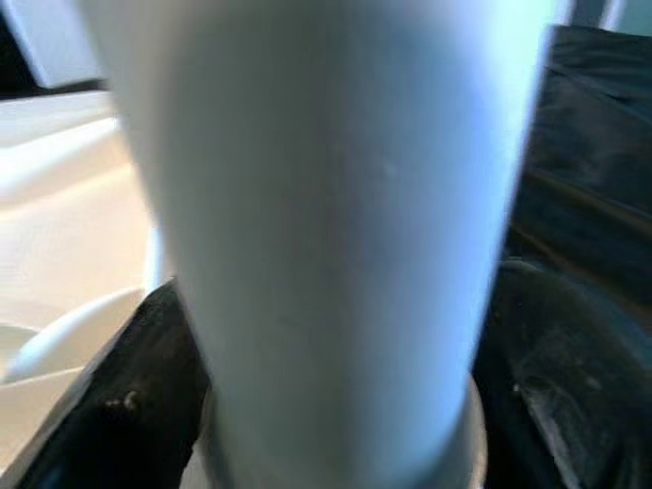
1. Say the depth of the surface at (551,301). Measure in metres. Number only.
0.061
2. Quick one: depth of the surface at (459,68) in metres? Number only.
0.066
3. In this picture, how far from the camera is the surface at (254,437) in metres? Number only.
0.062
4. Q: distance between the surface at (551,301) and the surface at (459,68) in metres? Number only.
0.039
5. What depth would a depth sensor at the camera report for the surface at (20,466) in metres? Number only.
0.055
